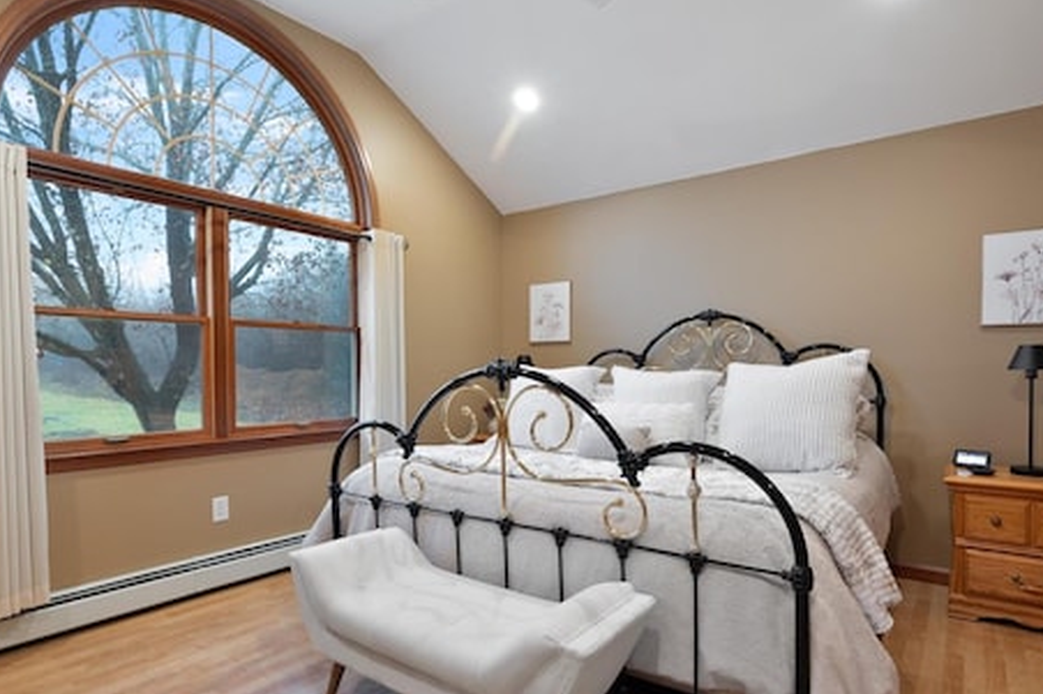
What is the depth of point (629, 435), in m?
2.549
